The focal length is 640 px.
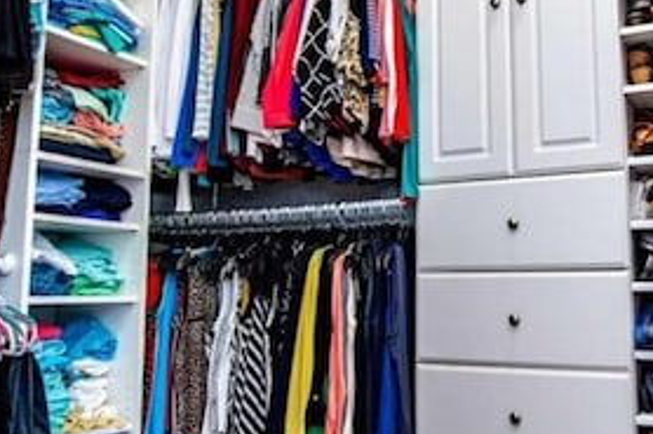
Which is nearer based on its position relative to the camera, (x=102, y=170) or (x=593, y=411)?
(x=593, y=411)

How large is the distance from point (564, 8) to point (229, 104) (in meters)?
1.10

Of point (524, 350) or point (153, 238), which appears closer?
point (524, 350)

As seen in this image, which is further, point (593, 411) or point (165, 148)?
point (165, 148)

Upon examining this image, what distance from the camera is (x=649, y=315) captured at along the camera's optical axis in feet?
5.01

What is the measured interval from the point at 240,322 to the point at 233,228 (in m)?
0.37

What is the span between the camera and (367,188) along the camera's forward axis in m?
2.35

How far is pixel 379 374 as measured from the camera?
182 centimetres

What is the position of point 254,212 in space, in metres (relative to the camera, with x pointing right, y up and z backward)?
(-0.21, 0.02, -2.20)

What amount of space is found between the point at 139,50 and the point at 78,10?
23 centimetres

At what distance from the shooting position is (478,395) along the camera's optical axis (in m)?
1.68

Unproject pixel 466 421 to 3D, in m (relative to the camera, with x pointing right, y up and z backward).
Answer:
(0.38, -0.55, -1.70)

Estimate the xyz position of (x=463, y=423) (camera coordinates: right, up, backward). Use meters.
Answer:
(0.38, -0.56, -1.70)

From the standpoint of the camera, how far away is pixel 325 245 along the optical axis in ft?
6.69

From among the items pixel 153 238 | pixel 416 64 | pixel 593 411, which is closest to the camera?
pixel 593 411

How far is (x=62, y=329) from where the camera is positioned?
2.16 metres

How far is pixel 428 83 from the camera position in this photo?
6.14 ft

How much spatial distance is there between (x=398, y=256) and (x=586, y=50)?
780mm

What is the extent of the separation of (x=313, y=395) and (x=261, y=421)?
18cm

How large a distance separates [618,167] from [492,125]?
374 mm

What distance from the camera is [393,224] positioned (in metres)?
2.00

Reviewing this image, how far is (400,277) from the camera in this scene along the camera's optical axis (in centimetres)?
185

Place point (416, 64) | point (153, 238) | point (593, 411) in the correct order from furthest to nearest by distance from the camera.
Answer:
point (153, 238), point (416, 64), point (593, 411)
